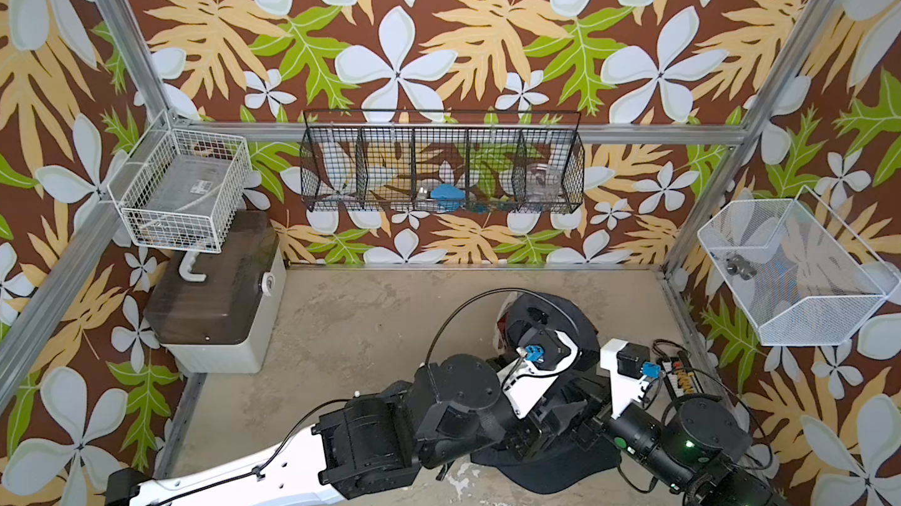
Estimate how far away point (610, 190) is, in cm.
108.8
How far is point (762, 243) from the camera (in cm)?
91.9
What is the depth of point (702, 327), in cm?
114.7
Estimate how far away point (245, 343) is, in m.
0.92
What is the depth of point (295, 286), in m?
1.20
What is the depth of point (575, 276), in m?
1.22
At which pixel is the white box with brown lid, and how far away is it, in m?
(210, 311), 0.936 m
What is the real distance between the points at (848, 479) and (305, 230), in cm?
118.6
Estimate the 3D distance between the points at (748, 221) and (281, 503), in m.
1.05
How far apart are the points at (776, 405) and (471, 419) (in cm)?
80.7
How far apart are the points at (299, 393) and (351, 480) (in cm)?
64.8
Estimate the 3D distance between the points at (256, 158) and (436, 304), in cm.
53.7
